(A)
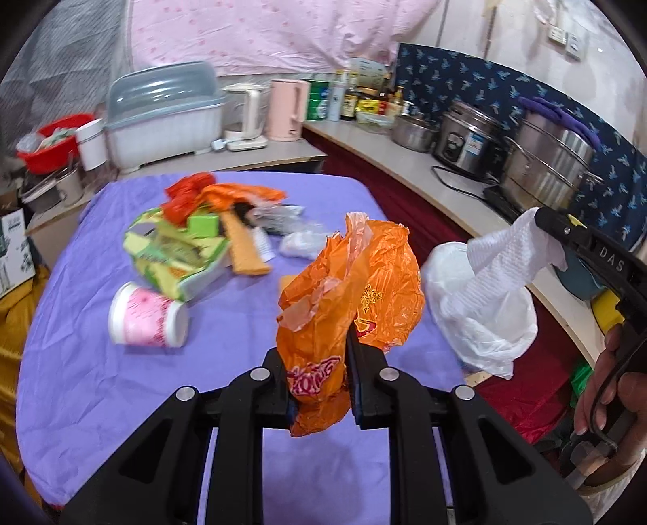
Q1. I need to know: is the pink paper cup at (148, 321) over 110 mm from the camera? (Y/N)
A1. Y.

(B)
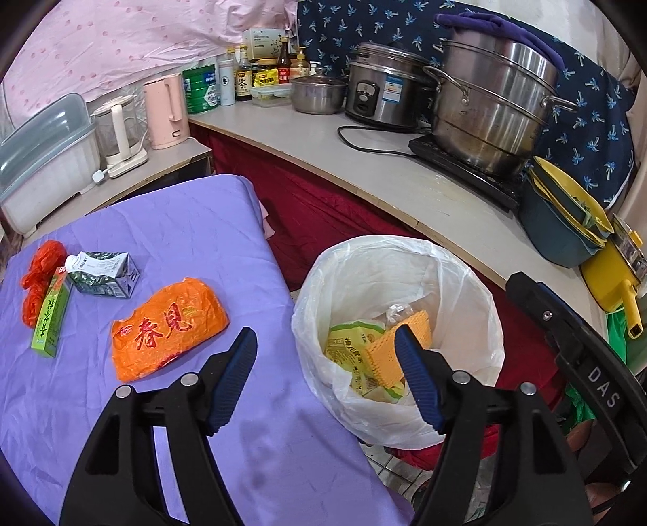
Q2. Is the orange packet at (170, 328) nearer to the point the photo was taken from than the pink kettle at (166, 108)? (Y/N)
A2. Y.

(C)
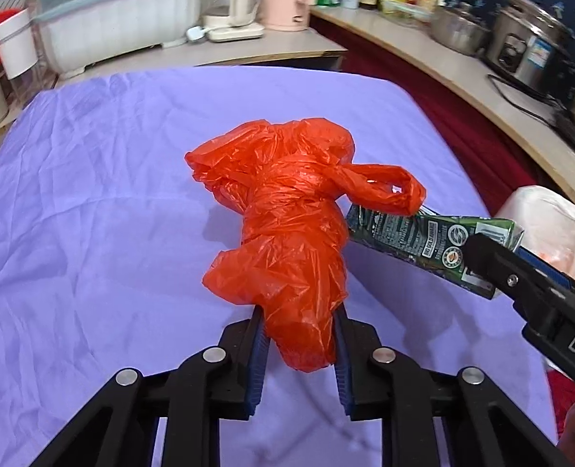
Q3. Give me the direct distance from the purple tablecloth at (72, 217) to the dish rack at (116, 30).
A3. 484 mm.

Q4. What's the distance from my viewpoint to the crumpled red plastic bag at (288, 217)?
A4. 114 mm.

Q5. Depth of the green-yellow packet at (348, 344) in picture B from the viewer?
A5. 343 mm.

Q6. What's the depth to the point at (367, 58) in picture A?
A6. 950 mm.

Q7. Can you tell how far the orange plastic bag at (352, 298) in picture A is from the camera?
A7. 90 mm.

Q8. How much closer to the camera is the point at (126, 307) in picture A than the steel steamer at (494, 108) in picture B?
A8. 118 mm.

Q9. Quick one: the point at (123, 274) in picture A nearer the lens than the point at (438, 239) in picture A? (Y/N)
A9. Y.

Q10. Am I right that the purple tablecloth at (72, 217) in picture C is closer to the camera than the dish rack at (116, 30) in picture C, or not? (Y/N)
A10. Y.

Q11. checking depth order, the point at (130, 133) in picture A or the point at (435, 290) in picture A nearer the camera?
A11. The point at (435, 290) in picture A.

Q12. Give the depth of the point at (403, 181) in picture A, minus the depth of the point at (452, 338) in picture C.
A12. 417 mm.

